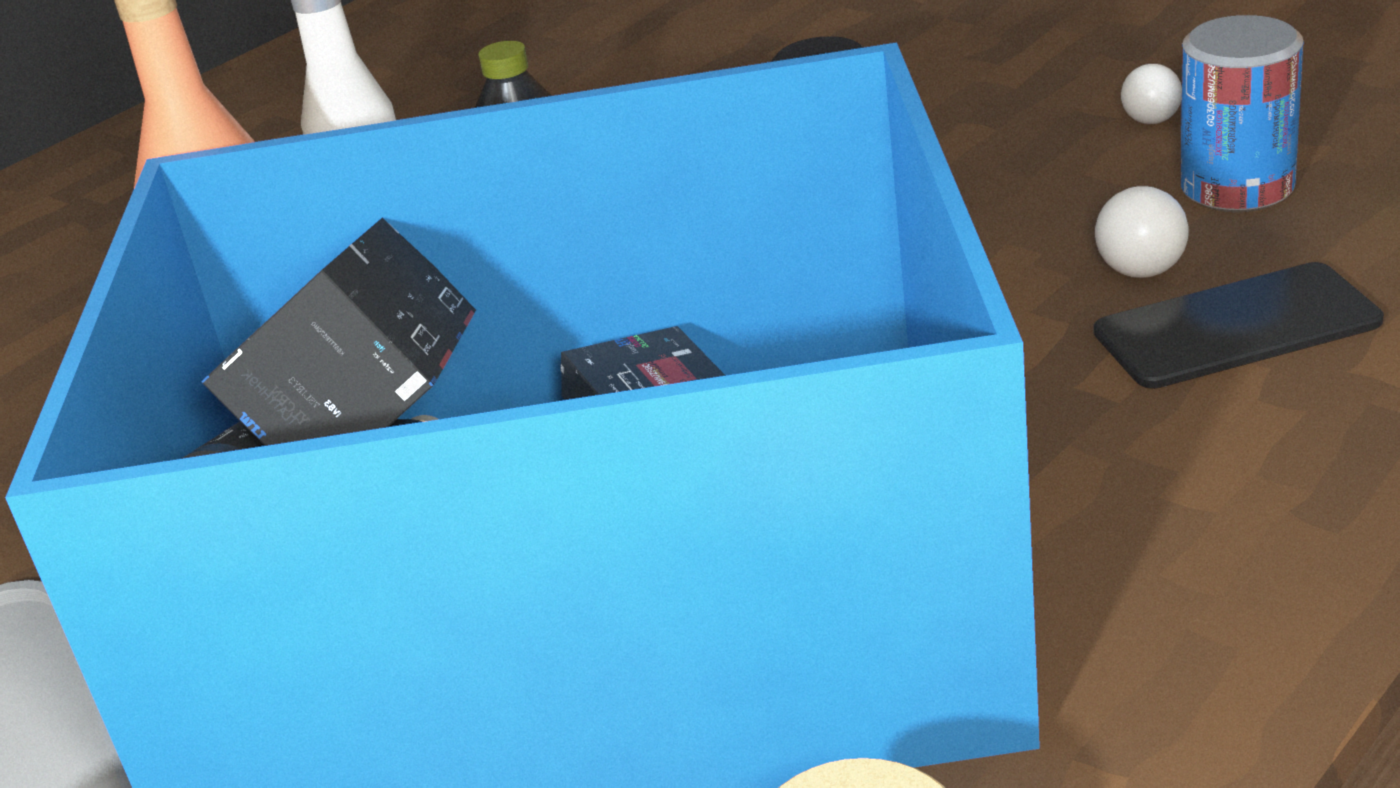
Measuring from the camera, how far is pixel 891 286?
1.020 meters

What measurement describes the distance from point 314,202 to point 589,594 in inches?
12.82

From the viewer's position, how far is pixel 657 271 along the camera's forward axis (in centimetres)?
100.3

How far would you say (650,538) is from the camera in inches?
29.03

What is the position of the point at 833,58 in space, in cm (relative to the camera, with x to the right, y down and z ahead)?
(7.0, -17.5, 94.2)

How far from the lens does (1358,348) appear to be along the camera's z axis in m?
1.044

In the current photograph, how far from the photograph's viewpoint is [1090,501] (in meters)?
0.961

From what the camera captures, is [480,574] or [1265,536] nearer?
[480,574]

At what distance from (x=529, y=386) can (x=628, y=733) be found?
0.295 m

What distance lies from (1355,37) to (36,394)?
39.30 inches

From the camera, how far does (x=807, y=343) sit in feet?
3.401

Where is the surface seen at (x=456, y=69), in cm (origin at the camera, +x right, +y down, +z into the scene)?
(-21.1, -28.2, 156.6)

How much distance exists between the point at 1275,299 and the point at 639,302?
38.5 centimetres

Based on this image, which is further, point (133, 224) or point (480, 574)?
point (133, 224)

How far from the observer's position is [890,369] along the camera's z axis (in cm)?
70.0

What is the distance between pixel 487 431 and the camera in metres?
0.703
